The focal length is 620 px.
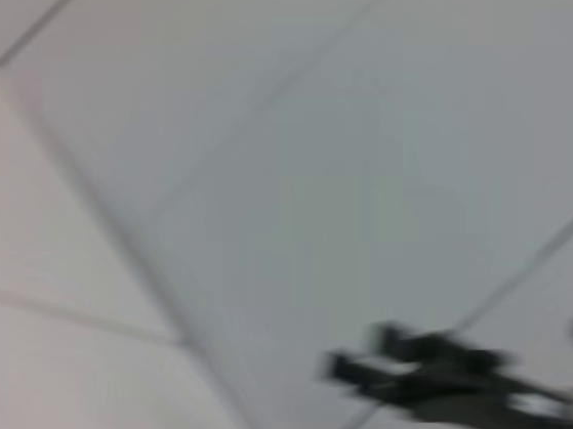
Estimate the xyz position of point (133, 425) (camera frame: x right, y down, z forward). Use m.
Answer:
(-0.124, 0.172, 0.504)

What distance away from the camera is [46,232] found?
68.3 centimetres

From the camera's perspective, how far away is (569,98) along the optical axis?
2.299ft

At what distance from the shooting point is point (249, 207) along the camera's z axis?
0.77 meters

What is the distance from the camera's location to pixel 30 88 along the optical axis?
931 millimetres

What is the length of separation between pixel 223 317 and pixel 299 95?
296mm

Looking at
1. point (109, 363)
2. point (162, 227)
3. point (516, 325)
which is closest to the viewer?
point (109, 363)

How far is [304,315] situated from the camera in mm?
712

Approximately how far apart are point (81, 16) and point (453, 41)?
546 millimetres

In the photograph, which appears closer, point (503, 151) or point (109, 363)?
point (109, 363)

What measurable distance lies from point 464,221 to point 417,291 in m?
0.09

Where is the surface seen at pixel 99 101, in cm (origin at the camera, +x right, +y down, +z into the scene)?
(-26.5, -16.1, 88.8)

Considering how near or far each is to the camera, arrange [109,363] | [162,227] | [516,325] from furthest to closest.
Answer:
[162,227] > [516,325] > [109,363]

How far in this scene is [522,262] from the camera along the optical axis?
0.67m

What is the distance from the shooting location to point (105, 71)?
0.90 meters

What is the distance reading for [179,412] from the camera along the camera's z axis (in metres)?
0.61

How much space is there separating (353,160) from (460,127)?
126 mm

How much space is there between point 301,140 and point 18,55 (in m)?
0.48

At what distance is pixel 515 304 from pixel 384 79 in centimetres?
30.6

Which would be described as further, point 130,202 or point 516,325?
point 130,202

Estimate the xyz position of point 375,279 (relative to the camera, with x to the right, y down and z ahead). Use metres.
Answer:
(0.100, 0.073, 0.702)

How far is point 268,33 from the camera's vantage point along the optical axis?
0.84 meters

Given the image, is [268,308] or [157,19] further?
[157,19]
